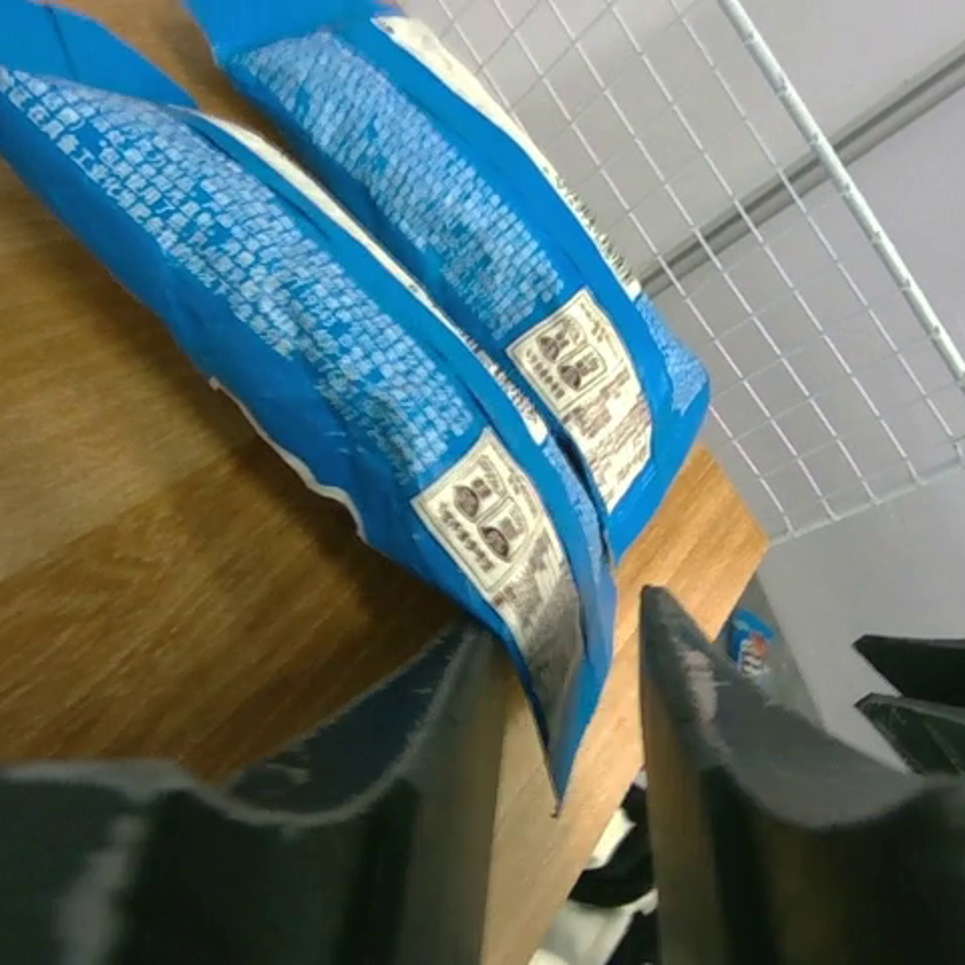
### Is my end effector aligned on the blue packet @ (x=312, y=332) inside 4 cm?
No.

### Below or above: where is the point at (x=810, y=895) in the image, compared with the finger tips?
In the image, the point at (x=810, y=895) is below the finger tips.

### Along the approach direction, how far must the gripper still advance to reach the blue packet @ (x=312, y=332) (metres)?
Estimated 0.011 m.

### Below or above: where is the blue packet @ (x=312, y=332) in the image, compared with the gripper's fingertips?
The blue packet @ (x=312, y=332) appears above the gripper's fingertips in the image.

